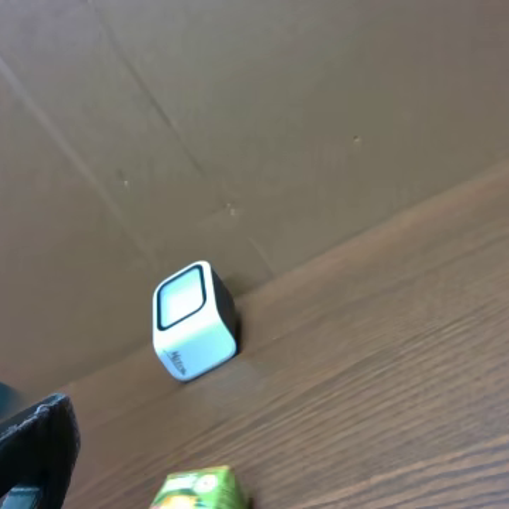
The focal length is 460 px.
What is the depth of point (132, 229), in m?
0.657
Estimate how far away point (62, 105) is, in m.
0.584
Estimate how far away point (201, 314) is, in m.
0.533
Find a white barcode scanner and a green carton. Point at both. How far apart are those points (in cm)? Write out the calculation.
White barcode scanner: at (194, 311), depth ≈ 54.2 cm
Green carton: at (200, 488), depth ≈ 31.8 cm
Difference in the image plane ≈ 10.9 cm
Depth difference = 54.2 − 31.8 = 22.4 cm
Total distance = √(difference in the image plane² + depth difference²) = √(10.9² + 22.4²) = 24.9 cm
